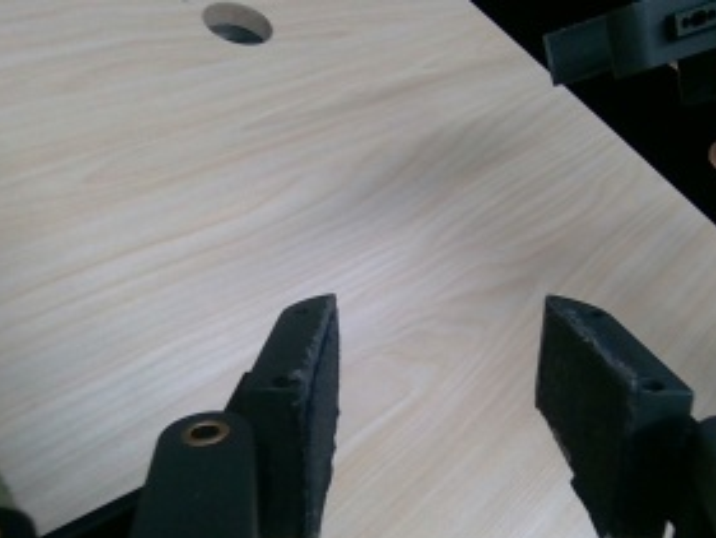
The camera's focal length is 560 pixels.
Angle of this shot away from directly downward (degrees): 39
